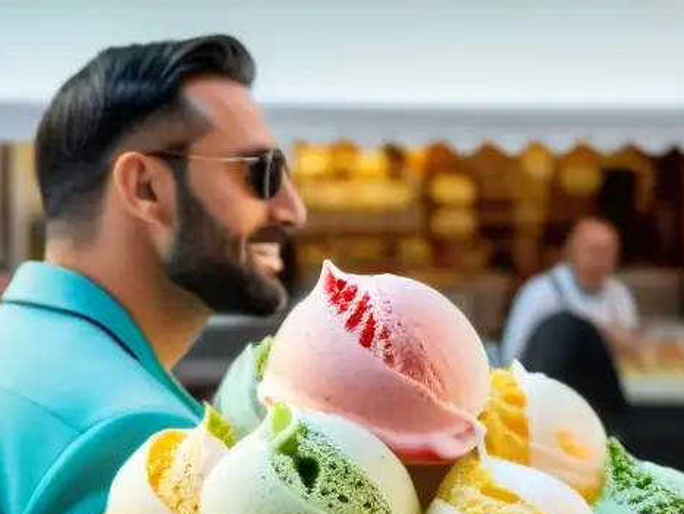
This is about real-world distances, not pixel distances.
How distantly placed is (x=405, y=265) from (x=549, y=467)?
1298 centimetres

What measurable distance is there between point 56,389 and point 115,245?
0.26 meters

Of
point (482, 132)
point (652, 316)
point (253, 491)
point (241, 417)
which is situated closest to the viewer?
point (253, 491)

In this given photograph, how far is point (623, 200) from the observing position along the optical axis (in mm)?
15606

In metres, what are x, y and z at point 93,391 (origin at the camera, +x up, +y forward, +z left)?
(-0.16, 2.28, 0.29)

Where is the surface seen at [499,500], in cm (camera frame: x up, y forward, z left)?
(-24, 193, -16)

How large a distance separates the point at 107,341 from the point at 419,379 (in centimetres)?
54

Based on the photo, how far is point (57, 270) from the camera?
2.46 metres

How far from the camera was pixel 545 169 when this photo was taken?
15628mm

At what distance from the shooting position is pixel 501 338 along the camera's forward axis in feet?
46.5

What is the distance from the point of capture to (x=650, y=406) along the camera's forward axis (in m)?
11.8

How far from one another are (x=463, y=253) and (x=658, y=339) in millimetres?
2248

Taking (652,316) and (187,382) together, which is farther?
(652,316)

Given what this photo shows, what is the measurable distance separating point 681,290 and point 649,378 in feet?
10.9

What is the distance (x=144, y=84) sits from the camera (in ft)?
8.09

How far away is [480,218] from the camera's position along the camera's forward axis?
1567 cm

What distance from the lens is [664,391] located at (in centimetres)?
1190

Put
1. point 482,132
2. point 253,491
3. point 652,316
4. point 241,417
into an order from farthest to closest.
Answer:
point 652,316 > point 482,132 > point 241,417 > point 253,491

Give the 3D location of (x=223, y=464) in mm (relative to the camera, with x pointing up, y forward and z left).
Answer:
(-211, 1977, 120)

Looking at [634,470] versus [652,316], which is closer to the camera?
[634,470]

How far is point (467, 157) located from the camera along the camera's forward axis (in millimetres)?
15609

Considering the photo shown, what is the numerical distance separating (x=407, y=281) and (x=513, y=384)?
174 mm

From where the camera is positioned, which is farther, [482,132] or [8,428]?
[482,132]
